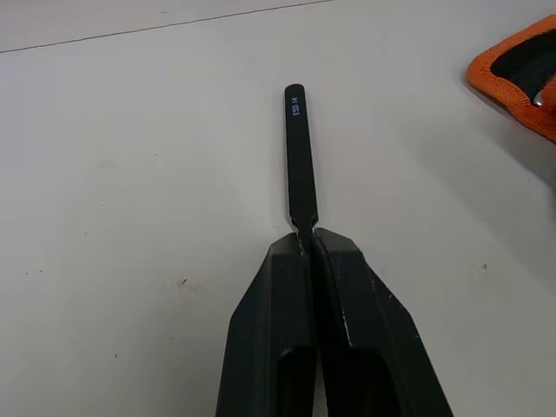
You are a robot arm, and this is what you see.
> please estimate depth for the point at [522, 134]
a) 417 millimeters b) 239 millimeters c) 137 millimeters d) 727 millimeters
c
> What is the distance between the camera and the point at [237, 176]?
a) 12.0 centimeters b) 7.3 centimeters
a
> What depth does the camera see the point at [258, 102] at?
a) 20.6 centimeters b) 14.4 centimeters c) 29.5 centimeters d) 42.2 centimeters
b
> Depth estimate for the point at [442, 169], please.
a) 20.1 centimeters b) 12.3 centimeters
b
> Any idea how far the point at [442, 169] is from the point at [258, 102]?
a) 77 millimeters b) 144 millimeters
a
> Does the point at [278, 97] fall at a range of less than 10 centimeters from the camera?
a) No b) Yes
a
